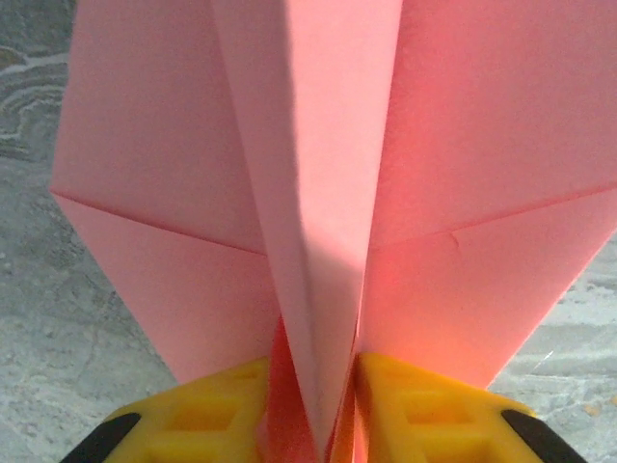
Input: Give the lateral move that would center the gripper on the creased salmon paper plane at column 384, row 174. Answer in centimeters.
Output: Right by 1.4 cm
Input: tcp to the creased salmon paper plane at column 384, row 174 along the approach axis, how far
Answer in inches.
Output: 0.4 in
